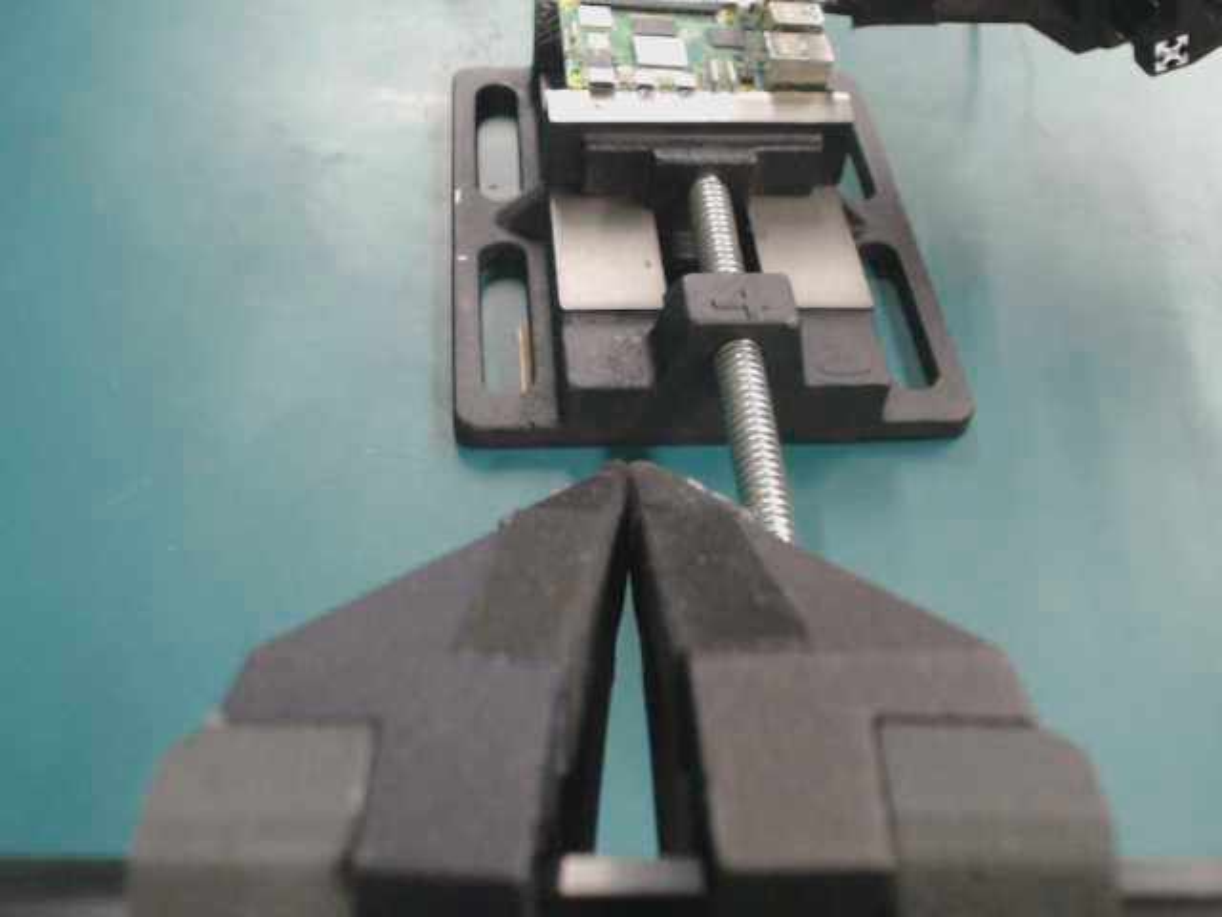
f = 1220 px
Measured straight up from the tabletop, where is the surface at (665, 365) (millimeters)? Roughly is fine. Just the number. 36
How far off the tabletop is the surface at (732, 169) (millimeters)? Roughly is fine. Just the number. 47
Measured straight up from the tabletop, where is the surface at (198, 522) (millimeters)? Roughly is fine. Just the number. 0
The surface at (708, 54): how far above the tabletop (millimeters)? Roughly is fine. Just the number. 56
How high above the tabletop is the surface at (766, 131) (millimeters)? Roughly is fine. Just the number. 52
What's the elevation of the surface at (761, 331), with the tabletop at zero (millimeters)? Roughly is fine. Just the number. 54
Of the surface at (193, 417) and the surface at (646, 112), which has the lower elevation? surface at (193, 417)
